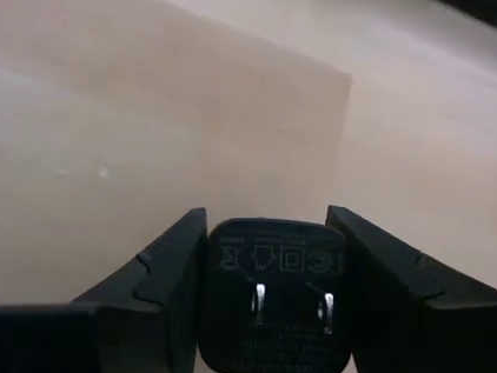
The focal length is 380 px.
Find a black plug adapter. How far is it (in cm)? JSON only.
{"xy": [272, 288], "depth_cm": 8.0}
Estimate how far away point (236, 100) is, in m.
0.146
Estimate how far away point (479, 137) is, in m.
0.173
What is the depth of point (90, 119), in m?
0.131
